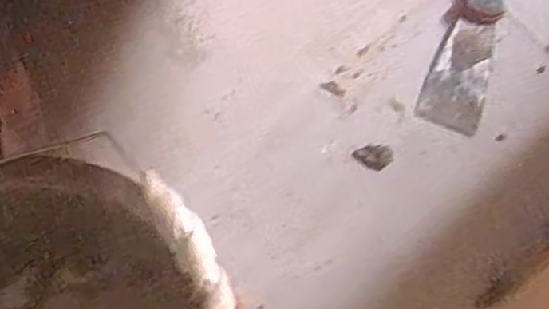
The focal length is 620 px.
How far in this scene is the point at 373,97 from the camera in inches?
19.99

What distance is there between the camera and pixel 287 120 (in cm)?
50.4

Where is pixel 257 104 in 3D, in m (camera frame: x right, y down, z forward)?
(-0.014, -0.042, 0.505)

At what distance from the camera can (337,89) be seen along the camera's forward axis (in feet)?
1.652

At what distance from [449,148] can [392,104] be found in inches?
2.20

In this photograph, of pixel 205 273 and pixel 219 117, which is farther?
pixel 219 117

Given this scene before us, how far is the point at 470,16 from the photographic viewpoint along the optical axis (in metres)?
0.508

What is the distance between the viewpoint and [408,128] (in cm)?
50.5

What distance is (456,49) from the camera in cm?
50.8

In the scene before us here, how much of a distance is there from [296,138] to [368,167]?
2.37 inches

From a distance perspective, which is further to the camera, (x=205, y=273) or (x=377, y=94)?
(x=377, y=94)

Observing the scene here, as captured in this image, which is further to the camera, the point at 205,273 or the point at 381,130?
the point at 381,130

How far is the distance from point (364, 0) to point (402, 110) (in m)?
0.097

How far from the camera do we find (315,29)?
51.1cm

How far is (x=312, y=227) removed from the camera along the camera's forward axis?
494mm

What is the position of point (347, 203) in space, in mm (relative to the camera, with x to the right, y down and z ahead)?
(56, 36, 494)

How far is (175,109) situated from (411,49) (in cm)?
19.9

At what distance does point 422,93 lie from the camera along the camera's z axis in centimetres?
50.8

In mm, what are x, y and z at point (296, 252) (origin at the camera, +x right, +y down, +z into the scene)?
(16, 74, 491)

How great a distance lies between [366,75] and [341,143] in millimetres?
61

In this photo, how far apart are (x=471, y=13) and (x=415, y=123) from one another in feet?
0.334
